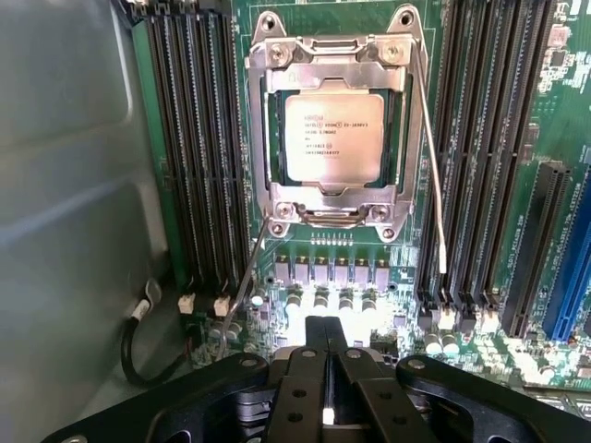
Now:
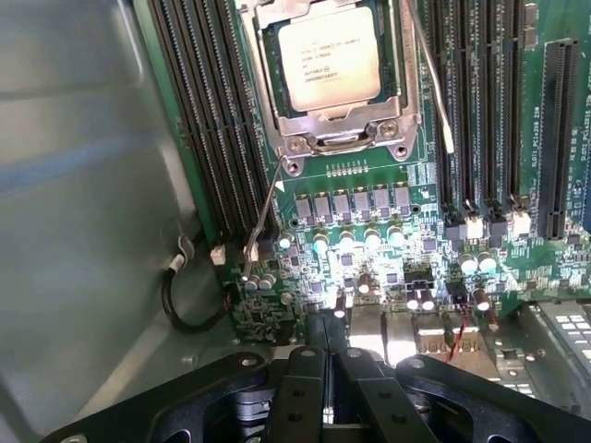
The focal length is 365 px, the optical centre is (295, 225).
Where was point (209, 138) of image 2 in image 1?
[193, 185]
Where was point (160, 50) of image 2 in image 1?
[154, 87]
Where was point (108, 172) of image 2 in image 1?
[80, 224]
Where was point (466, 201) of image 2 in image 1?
[442, 290]
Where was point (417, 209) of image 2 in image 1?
[394, 287]
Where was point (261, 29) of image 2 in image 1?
[268, 93]
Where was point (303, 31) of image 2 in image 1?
[311, 105]
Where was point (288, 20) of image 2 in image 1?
[298, 91]
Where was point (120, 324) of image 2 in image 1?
[73, 389]
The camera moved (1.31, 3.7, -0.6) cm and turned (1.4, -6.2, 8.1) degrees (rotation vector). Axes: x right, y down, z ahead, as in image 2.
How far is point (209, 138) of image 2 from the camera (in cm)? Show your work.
Match in image 1: (193, 185)
Lens distortion: small
Without the rotation = (193, 185) rotated by (-1.4, 6.2, -8.1) degrees = (231, 206)
Parallax in y = 206 - 138 = 68 px
Pixels from centre = 206 - 225 = -19 px
Depth = (focal length × move down - pixels from centre × move ahead) / parallax = (365 × 3.7 - (-19) × (-0.6)) / 68 = (1350.5 - 11.4) / 68 = 1339.1 / 68 = 19.7 cm
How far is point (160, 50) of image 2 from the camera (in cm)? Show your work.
Match in image 1: (154, 87)
Lens distortion: small
Without the rotation = (154, 87) rotated by (-1.4, 6.2, -8.1) degrees = (182, 119)
Parallax in y = 119 - 50 = 69 px
Pixels from centre = 119 - 225 = -106 px
Depth = (focal length × move down - pixels from centre × move ahead) / parallax = (365 × 3.7 - (-106) × (-0.6)) / 69 = (1350.5 - 63.6) / 69 = 1286.9 / 69 = 18.7 cm
